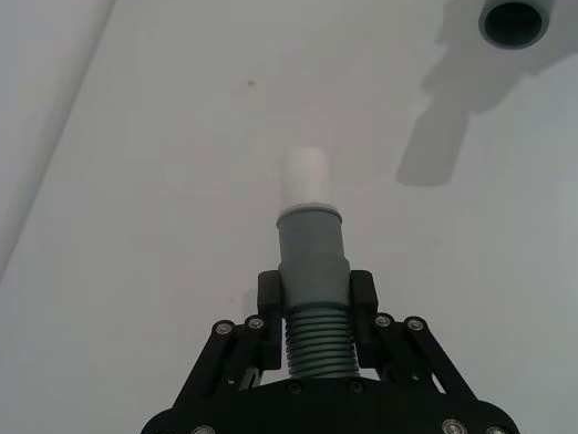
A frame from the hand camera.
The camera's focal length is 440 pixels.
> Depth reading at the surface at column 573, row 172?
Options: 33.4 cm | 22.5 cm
22.5 cm
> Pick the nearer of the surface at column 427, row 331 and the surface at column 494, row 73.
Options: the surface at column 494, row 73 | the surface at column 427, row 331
the surface at column 427, row 331
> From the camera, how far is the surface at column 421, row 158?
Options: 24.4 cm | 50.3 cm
24.4 cm
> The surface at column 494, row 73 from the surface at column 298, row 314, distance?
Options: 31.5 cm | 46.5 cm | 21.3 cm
21.3 cm
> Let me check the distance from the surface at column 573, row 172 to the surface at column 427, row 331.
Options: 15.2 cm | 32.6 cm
15.2 cm
